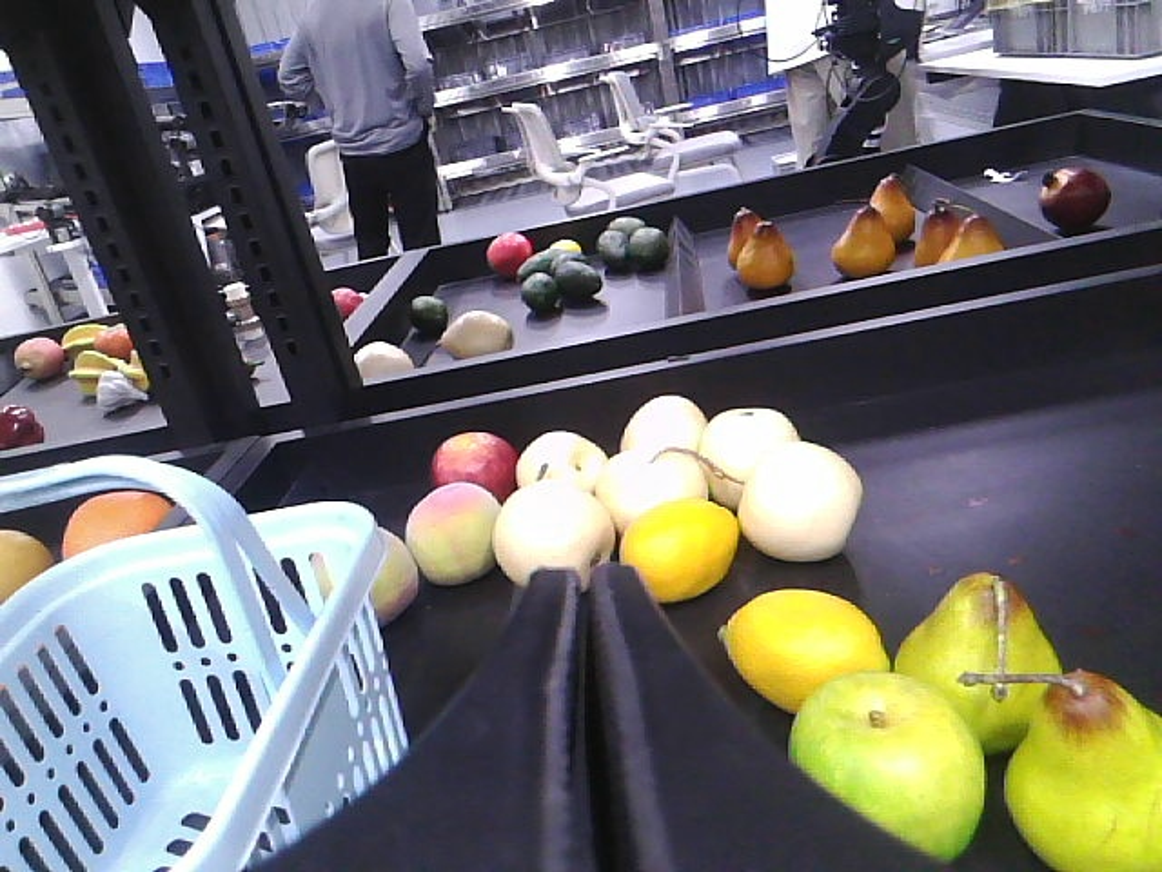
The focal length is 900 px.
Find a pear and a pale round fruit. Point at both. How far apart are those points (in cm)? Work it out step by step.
Pear: pixel (861, 253), depth ≈ 113.5 cm
Pale round fruit: pixel (801, 500), depth ≈ 58.3 cm
Offset across the image ≈ 33.3 cm
Depth offset = 113.5 − 58.3 = 55.2 cm
Total distance = √(offset across the image² + depth offset²) = √(33.3² + 55.2²) = 64.5 cm
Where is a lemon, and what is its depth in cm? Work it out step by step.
Location: (796, 636)
Opposite edges: (737, 671), (864, 613)
Size in pixels = √((864 − 737)² + (671 − 613)²) = 140 px
True size ≈ 7.4 cm
Depth = focal length × true size / size in pixels = 900 × 7.4 / 140 = 47.6 cm
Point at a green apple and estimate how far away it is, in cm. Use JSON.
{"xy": [877, 736], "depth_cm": 37.2}
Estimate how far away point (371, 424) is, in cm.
86.0
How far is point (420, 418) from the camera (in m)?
0.855
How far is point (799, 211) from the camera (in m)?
1.557
